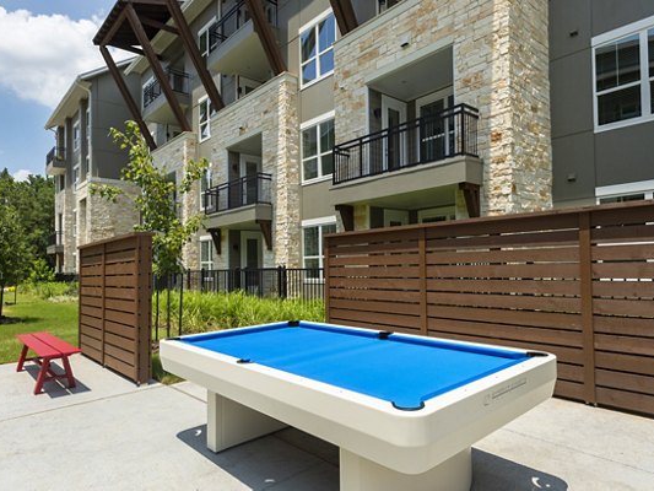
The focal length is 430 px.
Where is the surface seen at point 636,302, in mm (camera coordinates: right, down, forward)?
(3170, 584, 4340)

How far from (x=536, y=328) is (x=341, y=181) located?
819 centimetres

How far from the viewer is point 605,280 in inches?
180

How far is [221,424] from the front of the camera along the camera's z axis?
3811mm

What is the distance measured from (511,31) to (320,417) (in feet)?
32.4

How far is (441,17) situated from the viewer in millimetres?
10580

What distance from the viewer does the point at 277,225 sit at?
15.7 m

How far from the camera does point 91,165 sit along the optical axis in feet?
90.9

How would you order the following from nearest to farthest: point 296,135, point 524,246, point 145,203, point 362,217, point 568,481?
point 568,481 < point 524,246 < point 145,203 < point 362,217 < point 296,135

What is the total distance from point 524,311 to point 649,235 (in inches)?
61.3

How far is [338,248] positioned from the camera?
25.8 feet

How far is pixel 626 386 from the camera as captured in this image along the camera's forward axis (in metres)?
4.41

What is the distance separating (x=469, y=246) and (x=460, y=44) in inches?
260

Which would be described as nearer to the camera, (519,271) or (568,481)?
(568,481)

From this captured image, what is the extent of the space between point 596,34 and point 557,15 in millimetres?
1301

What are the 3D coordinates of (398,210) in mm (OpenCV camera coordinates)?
(2250, -1105, 13481)

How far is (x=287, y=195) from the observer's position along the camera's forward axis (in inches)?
605

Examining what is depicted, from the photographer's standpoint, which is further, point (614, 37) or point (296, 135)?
point (296, 135)

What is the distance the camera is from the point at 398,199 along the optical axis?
37.9 ft

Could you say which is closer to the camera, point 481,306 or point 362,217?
point 481,306

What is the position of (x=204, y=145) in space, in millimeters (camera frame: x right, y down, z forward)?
(-5990, -4892, 21052)

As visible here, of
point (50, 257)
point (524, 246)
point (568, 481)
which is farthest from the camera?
point (50, 257)

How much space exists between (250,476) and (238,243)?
16.4 metres
